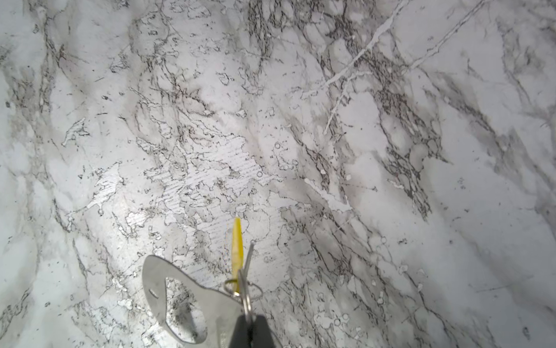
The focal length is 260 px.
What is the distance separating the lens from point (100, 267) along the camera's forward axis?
0.212 m

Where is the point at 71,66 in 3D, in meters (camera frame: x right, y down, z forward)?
(-0.210, -0.101, 0.248)

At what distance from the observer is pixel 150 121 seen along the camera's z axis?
24.3cm

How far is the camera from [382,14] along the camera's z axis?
0.289 metres

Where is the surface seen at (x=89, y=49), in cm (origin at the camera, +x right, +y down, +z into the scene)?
(-19.4, -11.9, 25.4)

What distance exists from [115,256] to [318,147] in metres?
0.205

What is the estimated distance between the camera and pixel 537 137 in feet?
0.893

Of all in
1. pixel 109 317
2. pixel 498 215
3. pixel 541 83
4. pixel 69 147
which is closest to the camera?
pixel 109 317

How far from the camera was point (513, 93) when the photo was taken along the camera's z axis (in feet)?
0.920

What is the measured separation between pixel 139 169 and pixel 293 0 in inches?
8.95

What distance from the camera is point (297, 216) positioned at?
236mm

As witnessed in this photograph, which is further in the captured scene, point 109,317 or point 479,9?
point 479,9

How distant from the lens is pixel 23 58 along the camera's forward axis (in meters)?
0.246

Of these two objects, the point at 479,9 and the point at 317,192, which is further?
the point at 479,9

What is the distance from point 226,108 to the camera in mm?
253

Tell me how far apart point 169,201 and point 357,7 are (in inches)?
10.55

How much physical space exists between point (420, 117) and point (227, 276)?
0.228 metres

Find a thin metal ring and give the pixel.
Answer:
(246,301)
